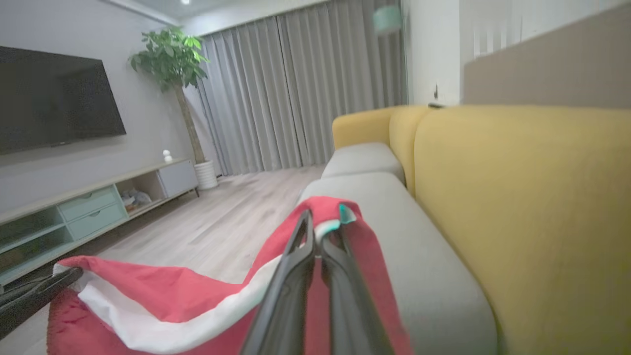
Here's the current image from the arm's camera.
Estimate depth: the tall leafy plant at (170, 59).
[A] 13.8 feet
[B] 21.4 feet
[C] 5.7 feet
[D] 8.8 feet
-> [D]
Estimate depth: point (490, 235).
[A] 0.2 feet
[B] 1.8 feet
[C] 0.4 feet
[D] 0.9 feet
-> [B]
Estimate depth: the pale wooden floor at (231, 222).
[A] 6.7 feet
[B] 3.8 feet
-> [A]
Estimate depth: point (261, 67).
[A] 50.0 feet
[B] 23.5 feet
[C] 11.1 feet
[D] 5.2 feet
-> [C]
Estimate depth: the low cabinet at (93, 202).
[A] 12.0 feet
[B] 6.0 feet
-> [B]
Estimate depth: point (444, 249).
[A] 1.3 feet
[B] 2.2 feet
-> [B]
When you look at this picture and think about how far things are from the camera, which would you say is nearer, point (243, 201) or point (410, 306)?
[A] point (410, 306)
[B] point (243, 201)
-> [A]
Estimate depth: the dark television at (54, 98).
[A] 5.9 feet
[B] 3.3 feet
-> [A]
